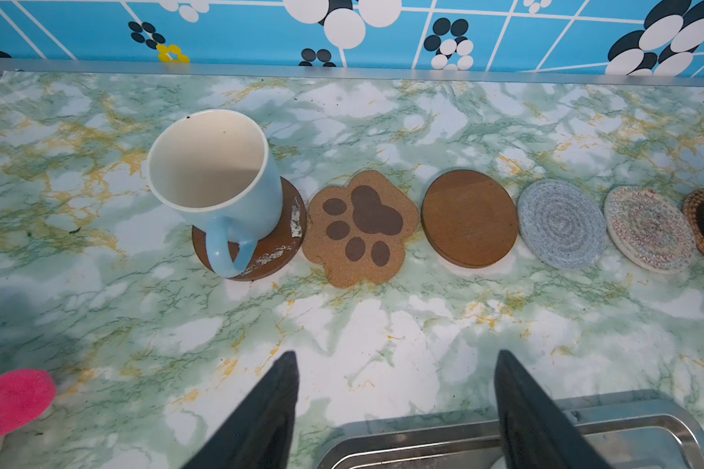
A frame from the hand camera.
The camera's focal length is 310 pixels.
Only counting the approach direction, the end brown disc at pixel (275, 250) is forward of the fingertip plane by 7.7 inches.
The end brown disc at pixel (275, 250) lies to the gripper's left.
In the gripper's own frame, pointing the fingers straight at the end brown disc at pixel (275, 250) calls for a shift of 4.6 inches to the left and 4.2 inches down.
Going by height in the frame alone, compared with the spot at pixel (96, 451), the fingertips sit higher.
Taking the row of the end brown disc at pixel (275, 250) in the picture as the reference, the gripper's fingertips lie below it.
